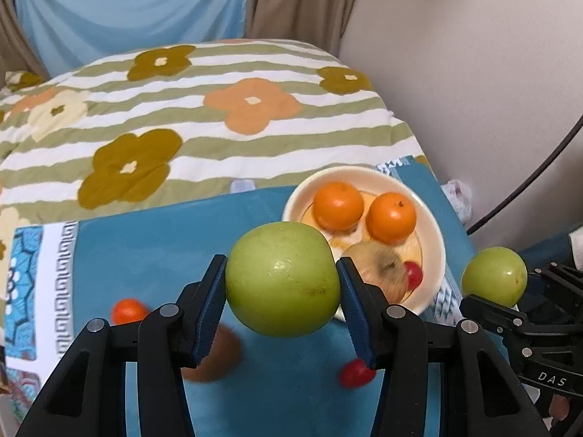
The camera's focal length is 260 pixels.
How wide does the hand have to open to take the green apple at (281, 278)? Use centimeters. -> 4.4 cm
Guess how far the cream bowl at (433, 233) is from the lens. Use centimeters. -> 28.5 cm
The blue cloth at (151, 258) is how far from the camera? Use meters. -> 0.249 m
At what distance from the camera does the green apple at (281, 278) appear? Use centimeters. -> 8.7 cm
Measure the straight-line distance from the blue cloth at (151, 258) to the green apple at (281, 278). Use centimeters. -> 21.9 cm
